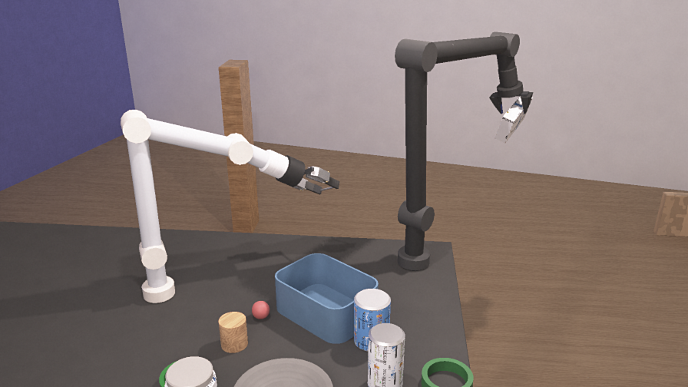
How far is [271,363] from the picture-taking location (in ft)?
3.661

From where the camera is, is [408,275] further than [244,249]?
No

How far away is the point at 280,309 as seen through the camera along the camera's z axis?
1291 mm

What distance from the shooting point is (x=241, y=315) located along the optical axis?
1.187 m

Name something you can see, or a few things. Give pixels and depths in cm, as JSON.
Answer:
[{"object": "bin", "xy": [325, 289], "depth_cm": 138.3}, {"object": "cylinder", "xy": [233, 332], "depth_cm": 115.5}, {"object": "ball", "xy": [260, 309], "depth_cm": 125.8}, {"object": "can", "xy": [385, 355], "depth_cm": 102.2}]

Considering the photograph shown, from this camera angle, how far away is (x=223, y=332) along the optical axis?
45.66 inches

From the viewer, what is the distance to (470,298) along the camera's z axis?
2.843 m

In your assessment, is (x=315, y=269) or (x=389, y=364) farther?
(x=315, y=269)

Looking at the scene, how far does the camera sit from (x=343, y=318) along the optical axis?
3.874 ft

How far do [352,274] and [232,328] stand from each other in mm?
306

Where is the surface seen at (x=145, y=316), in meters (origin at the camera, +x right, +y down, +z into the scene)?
(-0.445, 0.276, 1.288)

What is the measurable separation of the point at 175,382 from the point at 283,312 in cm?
38.8

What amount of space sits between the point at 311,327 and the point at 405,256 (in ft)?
1.134

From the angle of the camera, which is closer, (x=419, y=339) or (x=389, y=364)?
(x=389, y=364)

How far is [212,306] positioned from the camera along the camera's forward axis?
1.323 m

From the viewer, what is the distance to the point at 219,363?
3.764 feet

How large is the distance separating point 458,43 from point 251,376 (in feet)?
2.898

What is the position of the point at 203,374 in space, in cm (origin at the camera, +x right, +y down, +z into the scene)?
(-23.0, 29.7, 94.4)
